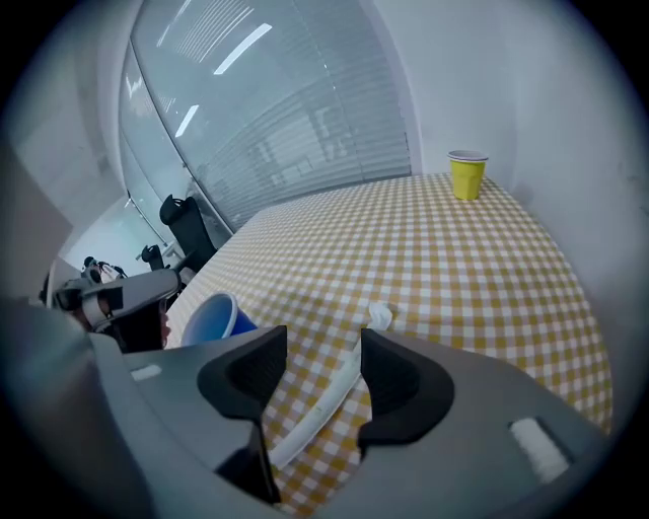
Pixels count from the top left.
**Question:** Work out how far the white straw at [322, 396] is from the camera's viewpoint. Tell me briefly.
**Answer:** Maybe 10 centimeters.

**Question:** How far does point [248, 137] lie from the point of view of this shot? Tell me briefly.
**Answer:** Around 45 centimeters.

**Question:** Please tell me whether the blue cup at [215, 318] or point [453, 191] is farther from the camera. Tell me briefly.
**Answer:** Looks like point [453, 191].

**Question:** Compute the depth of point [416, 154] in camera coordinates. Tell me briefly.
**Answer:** Its depth is about 32 centimeters.

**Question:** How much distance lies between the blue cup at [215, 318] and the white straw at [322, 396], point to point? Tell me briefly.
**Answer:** Approximately 12 centimeters.

